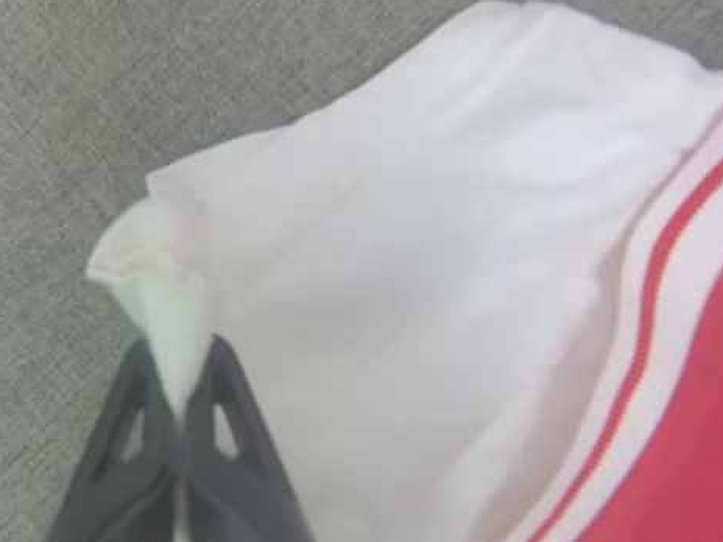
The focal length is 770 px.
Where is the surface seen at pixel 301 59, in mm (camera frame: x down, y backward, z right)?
(-43, -158, -12)

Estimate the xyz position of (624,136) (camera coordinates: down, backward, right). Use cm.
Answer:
(-2.7, -16.7, 5.2)

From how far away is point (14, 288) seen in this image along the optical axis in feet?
0.50

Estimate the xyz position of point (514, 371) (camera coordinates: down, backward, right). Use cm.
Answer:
(2.1, -16.4, 3.1)

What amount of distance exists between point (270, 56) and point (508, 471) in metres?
0.10

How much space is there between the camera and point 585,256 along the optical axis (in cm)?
16.7

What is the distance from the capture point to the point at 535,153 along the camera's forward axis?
164 millimetres

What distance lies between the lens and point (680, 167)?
0.17 m

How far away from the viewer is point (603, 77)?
16.5 cm

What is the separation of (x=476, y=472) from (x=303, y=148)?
2.96 inches

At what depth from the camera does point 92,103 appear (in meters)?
0.15

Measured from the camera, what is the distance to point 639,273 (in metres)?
0.17

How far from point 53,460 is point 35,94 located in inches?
3.06

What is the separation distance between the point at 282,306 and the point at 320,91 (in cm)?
4.5

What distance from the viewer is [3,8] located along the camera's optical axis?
15.4 centimetres

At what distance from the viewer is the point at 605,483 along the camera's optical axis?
0.17 metres

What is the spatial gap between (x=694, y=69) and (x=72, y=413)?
144 mm

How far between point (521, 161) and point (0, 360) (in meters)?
0.12
